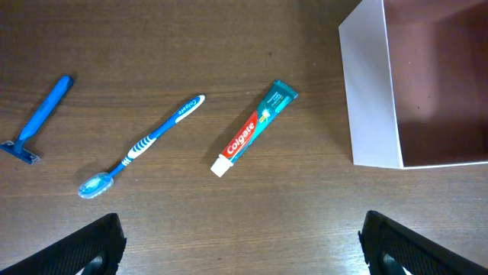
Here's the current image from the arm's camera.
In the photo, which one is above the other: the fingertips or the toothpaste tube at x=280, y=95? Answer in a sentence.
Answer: The toothpaste tube at x=280, y=95 appears above the fingertips in the photo.
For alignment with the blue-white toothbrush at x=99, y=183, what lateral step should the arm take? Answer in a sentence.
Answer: The lateral move that lines the hand up with the blue-white toothbrush is 16.9 cm left.
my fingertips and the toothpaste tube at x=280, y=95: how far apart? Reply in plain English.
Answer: Straight-line range from the fingertips to the toothpaste tube: 24.3 cm.
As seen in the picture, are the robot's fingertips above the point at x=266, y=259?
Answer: Yes.
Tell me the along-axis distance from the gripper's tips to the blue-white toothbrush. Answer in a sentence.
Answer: Only counting the approach direction, the blue-white toothbrush is forward of the fingertip plane by 16.4 cm.
